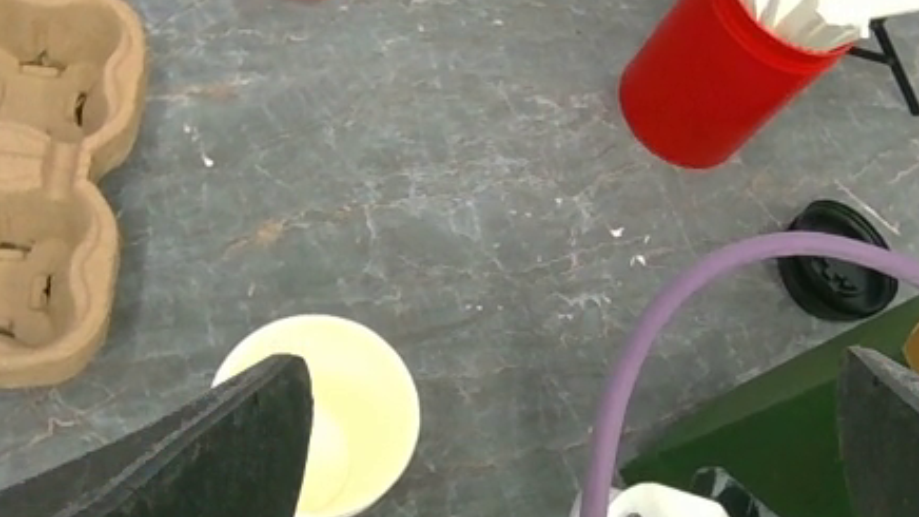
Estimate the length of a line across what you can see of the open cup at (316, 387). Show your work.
Real size ≈ 8.7 cm
Endpoints: (278, 321), (380, 496)
Size in the image = √((380 − 278)² + (496 − 321)²) = 203 px
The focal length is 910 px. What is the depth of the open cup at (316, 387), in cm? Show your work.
Distance from the camera = focal length × real size / size in the image = 910 × 8.7 / 203 = 39.0 cm
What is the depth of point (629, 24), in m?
0.715
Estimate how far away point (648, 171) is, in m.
0.666
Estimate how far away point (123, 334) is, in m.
0.490
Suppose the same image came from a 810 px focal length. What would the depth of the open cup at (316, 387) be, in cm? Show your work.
Distance from the camera = focal length × real size / size in the image = 810 × 8.7 / 203 = 34.7 cm
